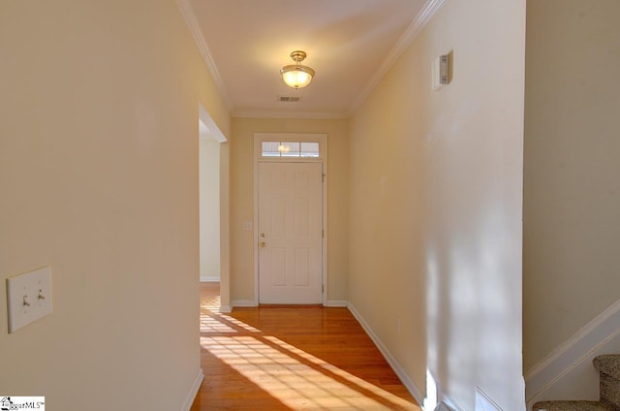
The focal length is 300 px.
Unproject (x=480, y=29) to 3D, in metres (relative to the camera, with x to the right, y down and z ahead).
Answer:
(0.83, -0.86, 1.47)

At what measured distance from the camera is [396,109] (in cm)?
257

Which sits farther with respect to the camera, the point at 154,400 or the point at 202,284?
the point at 202,284

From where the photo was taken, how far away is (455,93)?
1697mm

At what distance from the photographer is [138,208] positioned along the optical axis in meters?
1.34

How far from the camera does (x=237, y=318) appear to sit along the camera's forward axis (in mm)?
3859

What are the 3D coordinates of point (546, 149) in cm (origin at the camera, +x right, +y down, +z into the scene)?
(102, -24, 130)

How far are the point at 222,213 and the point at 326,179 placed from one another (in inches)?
60.2

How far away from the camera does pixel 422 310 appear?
2.09 metres

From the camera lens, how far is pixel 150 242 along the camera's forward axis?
1.47 metres

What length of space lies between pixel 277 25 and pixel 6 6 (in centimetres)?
180

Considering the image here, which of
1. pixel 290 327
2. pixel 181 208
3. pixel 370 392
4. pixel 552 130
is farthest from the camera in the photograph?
pixel 290 327

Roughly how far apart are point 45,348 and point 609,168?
2.22m

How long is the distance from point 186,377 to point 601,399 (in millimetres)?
2300

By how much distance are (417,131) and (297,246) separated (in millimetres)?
2649

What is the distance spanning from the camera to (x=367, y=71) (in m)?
2.95

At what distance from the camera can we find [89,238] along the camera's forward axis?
0.99 m

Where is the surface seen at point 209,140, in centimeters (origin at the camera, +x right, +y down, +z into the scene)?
(-189, -123, 569)

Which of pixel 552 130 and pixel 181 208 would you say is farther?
pixel 181 208

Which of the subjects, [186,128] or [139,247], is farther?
[186,128]

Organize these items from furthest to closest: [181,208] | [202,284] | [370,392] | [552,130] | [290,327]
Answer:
[202,284] > [290,327] > [370,392] > [181,208] > [552,130]

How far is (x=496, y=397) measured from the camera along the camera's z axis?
1.37 metres

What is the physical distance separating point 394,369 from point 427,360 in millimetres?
668
